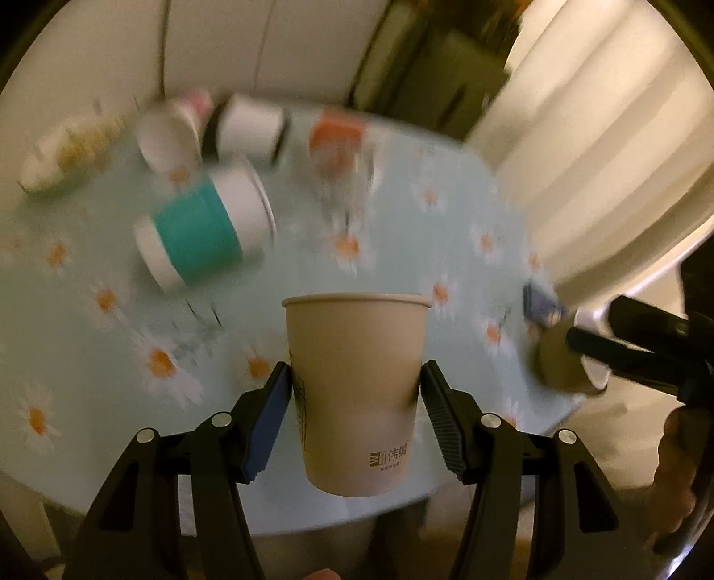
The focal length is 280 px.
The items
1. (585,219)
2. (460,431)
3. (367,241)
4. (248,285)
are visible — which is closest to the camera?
(460,431)

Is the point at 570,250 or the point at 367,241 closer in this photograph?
the point at 367,241

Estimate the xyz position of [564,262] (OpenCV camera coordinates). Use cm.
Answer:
(65.4, -11.4, 69.2)

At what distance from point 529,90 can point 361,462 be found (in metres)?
1.21

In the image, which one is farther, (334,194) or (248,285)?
(334,194)

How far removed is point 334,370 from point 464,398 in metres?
0.05

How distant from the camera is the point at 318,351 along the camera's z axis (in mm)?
99

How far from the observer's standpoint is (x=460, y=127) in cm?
94.4

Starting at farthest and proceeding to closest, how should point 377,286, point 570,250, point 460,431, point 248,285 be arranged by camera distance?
point 570,250 > point 377,286 > point 248,285 > point 460,431

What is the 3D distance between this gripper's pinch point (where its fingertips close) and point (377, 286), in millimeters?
123

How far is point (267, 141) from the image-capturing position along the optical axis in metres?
0.23

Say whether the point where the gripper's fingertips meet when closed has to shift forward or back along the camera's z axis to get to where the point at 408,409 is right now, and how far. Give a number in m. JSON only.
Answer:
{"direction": "back", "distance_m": 0.025}

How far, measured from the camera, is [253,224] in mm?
168

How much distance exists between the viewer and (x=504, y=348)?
0.27 m

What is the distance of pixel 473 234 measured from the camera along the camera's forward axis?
33.5cm

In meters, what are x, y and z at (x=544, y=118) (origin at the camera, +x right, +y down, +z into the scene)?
(0.662, -0.638, 0.655)

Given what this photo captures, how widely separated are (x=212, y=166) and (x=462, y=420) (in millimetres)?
311

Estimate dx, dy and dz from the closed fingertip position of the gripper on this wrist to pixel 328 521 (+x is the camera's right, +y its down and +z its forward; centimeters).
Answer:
(-2.1, 11.9, 1.3)

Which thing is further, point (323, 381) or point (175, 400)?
point (175, 400)

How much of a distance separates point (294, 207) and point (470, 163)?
0.37m

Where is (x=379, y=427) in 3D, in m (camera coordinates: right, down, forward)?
(0.008, 0.049, 0.097)

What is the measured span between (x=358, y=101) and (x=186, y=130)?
4.208ft

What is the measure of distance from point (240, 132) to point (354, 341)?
244 millimetres

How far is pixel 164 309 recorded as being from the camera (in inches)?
6.69

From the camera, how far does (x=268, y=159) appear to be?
0.832ft

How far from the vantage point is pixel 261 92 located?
1067 millimetres

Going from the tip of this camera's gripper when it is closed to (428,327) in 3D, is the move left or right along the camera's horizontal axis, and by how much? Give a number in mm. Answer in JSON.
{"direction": "right", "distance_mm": 64}
